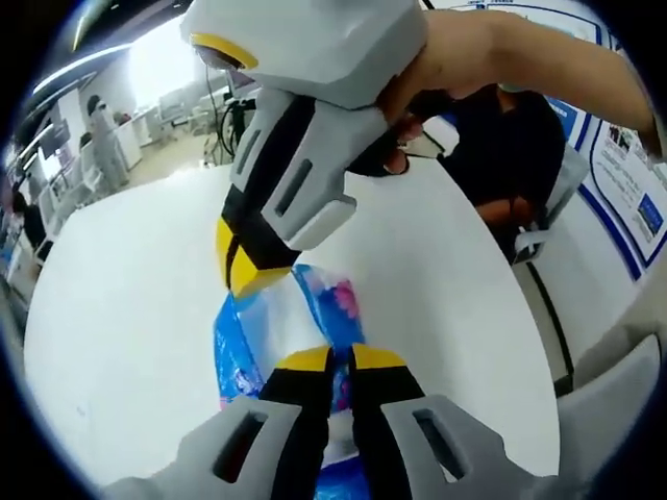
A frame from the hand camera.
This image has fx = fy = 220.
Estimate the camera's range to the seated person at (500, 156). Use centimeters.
49.7 cm
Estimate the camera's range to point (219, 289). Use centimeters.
19.8 cm
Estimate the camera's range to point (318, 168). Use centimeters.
7.7 cm
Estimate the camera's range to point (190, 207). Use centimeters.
28.1 cm
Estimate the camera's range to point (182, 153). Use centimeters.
226.9 cm
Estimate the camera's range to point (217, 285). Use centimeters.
20.0 cm
